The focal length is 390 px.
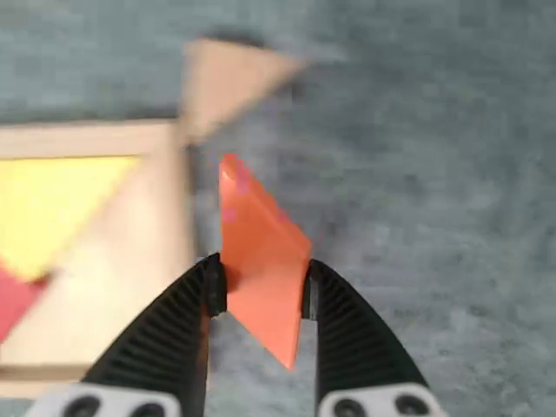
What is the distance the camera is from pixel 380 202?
14.6 centimetres

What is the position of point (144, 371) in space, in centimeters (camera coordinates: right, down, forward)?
(-2.6, 3.4, 8.1)

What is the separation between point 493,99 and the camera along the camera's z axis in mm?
129

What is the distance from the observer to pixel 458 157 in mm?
138

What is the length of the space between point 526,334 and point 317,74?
142 millimetres

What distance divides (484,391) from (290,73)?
0.169 meters

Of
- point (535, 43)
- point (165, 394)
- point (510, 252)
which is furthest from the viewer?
point (510, 252)

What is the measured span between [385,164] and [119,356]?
102mm

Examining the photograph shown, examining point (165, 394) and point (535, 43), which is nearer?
point (165, 394)

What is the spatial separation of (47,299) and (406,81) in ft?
0.543

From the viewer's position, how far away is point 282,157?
0.141m

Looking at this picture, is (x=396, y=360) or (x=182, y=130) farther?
(x=182, y=130)

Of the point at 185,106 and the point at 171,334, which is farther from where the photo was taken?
the point at 185,106

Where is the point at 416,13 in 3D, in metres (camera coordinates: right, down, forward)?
(0.043, -0.058, 0.120)

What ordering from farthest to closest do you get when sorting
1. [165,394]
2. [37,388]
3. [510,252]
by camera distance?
[37,388]
[510,252]
[165,394]

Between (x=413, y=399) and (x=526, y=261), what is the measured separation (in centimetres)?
10.7

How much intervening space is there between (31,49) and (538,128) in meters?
0.169

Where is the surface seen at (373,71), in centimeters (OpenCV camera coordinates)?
(3.2, -4.2, 12.7)

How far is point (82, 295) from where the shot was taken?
16.7 cm

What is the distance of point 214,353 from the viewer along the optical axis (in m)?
0.182

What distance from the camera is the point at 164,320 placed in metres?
0.096

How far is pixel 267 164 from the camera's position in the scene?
0.466 ft

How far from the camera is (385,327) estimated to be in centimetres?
9.5
